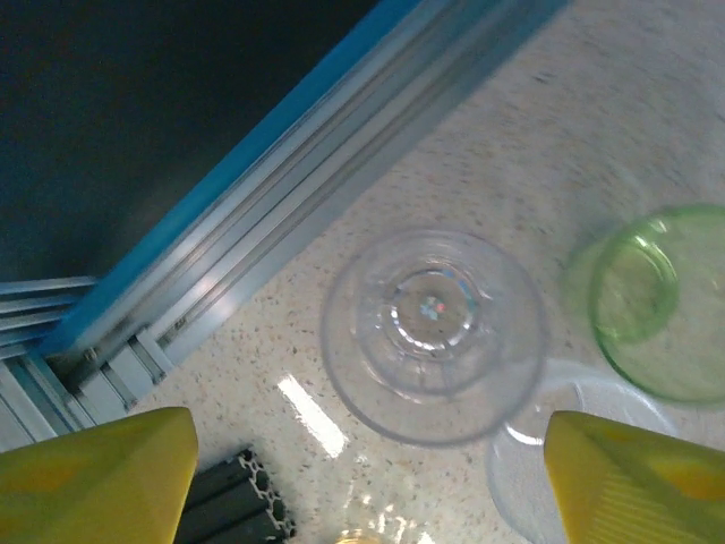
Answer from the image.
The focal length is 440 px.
Q: How far to go forward till I'm level with the green cup near (657, 300)?
[1] 0.10 m
[2] 0.05 m
[3] 0.20 m
A: [1] 0.10 m
Q: How far to go forward till I'm level with the aluminium frame rail near (283, 215)?
[1] 0.19 m
[2] 0.35 m
A: [1] 0.19 m
Q: How far left/right must the TCP travel to sit in line with the green cup near (657, 300)?
[1] 0.13 m right
[2] 0.13 m left
A: [1] 0.13 m right
Q: Is the aluminium frame rail near (283, 215) sitting left or right of the fingertips?
[1] right
[2] left
A: [2] left
